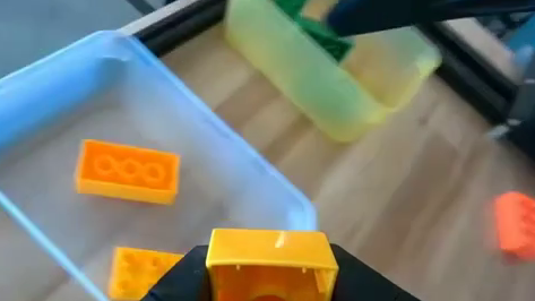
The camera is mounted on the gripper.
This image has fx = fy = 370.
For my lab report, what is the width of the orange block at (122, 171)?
About 36 millimetres, judging by the image.
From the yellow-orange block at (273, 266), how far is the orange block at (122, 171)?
I'd say 184 millimetres.
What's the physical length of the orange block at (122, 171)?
Roughly 66 millimetres at its longest.
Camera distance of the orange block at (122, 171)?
I'd estimate 245 millimetres.
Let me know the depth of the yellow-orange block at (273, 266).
I'd estimate 84 millimetres.
